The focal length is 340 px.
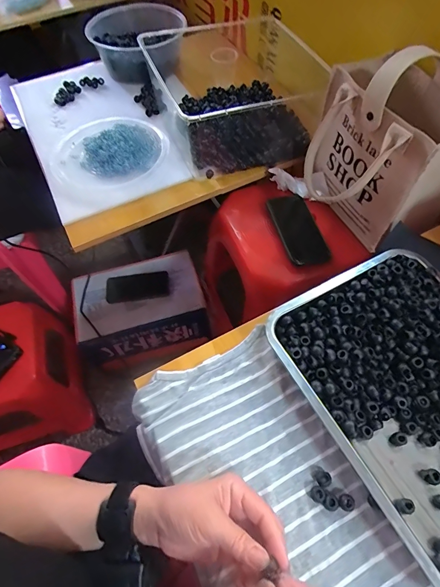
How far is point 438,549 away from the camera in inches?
13.11

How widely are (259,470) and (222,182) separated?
1.679ft

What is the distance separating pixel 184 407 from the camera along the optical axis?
0.414 m

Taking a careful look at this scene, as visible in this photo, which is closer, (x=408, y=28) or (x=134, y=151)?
(x=134, y=151)

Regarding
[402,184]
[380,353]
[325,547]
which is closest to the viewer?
[325,547]

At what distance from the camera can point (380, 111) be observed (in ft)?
1.578

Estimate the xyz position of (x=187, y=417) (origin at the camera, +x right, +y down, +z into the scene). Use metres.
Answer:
(-0.039, 0.148, 0.409)

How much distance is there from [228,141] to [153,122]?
0.676 ft

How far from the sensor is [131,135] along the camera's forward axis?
69.1 centimetres

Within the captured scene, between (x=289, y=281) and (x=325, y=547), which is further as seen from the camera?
(x=289, y=281)

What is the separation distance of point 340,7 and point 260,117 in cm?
78.7

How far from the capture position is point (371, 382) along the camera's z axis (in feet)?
1.340

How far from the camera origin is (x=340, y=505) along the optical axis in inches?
13.88

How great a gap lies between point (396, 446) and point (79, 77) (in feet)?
3.139

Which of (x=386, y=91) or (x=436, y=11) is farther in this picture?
(x=436, y=11)

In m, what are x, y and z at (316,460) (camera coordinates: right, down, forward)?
(0.108, 0.187, 0.382)

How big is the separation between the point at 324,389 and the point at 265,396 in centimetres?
7.1

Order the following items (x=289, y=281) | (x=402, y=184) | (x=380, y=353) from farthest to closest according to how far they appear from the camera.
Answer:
1. (x=289, y=281)
2. (x=402, y=184)
3. (x=380, y=353)

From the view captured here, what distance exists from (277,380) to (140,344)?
59.9 centimetres

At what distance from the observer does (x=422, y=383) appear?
1.306 ft

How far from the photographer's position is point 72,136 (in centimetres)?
72.4

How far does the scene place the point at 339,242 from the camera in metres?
0.646

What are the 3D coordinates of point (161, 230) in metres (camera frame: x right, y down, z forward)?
(-0.202, -0.218, 1.178)
